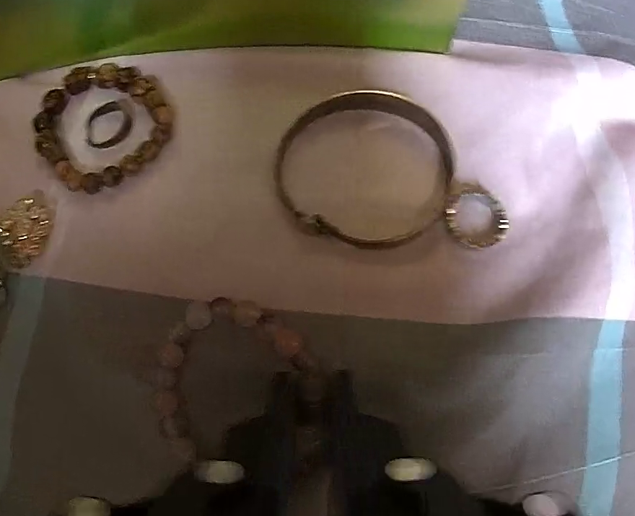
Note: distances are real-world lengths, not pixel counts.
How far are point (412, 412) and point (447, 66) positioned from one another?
0.437 ft

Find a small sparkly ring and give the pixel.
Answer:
(477,219)

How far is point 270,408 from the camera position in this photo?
101mm

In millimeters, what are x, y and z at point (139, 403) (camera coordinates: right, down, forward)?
(-55, 45, 125)

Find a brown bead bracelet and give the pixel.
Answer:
[104, 128]

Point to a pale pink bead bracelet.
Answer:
(205, 341)

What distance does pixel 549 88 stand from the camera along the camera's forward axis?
16.1cm

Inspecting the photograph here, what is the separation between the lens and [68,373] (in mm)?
127

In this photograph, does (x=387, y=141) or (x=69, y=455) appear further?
(x=387, y=141)

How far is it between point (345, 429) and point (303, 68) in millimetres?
135

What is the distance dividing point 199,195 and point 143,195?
0.021 meters

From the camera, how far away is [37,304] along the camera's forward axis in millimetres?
135

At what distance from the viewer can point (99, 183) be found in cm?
14.8

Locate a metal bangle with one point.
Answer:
(365, 172)

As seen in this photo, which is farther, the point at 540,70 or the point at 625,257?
the point at 540,70

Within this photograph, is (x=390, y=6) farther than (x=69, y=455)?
Yes

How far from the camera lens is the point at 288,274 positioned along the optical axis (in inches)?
5.46

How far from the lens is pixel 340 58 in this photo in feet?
0.549

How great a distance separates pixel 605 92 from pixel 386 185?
121mm

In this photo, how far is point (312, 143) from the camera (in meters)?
0.154

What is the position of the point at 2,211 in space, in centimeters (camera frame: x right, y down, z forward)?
(-12.8, -2.0, 14.8)
